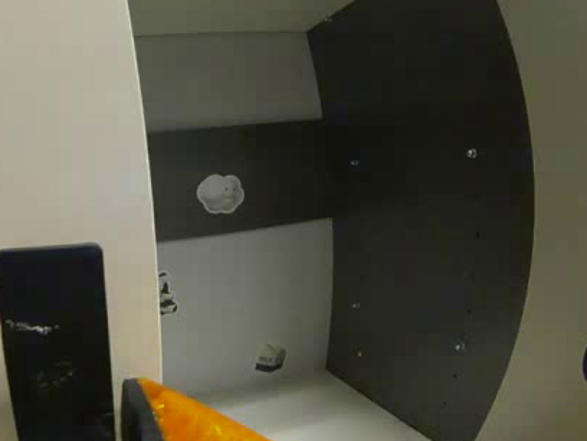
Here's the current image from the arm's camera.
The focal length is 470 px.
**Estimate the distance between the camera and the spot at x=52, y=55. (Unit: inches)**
5.1 inches

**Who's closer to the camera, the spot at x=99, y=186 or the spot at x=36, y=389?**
the spot at x=36, y=389

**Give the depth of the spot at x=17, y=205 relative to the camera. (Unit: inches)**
5.2 inches

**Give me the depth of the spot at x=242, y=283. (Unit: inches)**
20.0 inches

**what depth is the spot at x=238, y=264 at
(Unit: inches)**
19.7 inches

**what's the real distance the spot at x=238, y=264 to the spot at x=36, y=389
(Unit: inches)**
15.4 inches

